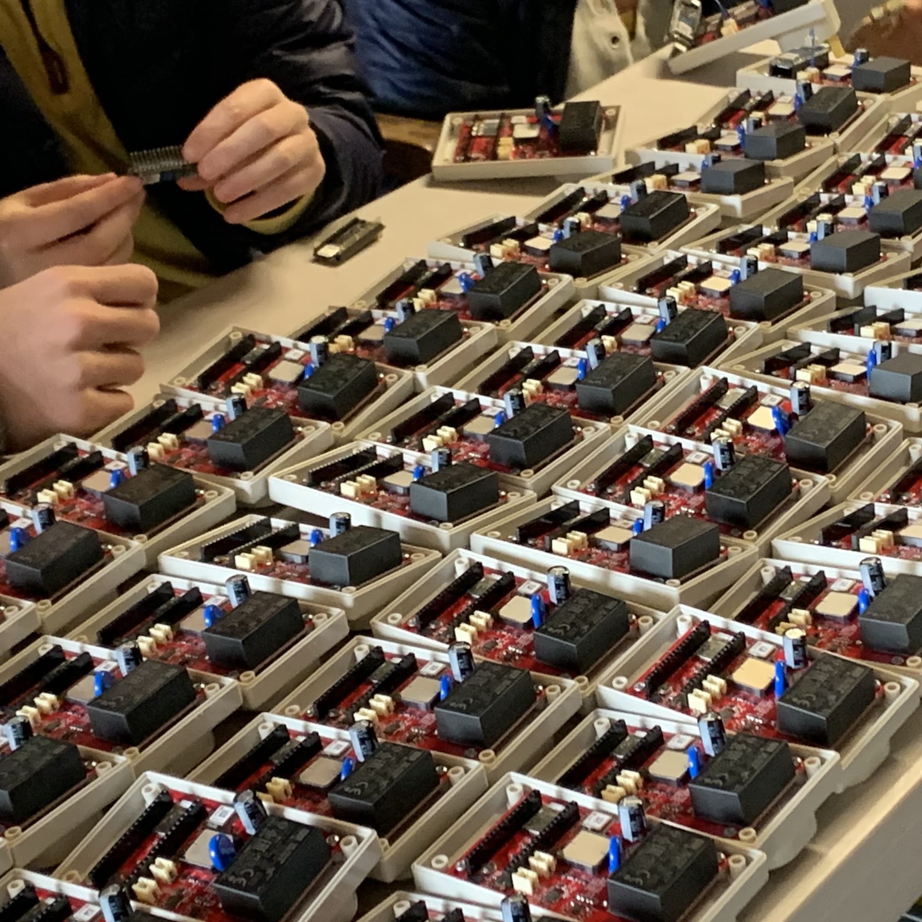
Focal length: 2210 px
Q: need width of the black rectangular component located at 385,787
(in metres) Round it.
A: ~0.03 metres
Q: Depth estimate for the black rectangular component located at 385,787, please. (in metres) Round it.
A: ~0.84 metres
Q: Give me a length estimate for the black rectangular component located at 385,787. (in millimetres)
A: ~44 millimetres
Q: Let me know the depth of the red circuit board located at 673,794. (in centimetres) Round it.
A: ~85 centimetres
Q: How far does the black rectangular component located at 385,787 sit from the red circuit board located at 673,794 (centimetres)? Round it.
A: ~11 centimetres
